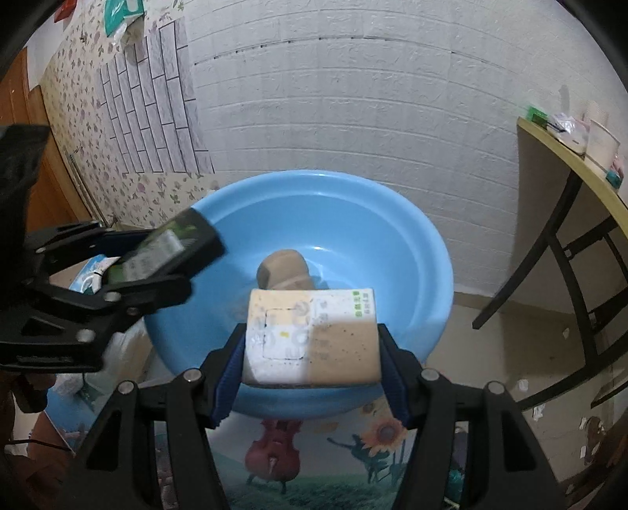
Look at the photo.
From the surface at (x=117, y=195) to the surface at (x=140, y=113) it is 676 mm.
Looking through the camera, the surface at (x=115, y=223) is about 1237 mm away.
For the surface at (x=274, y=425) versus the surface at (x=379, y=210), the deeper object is the surface at (x=379, y=210).
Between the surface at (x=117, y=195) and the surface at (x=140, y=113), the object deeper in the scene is the surface at (x=117, y=195).
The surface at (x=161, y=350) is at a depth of 127 mm.
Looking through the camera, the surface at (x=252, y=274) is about 283 mm away.
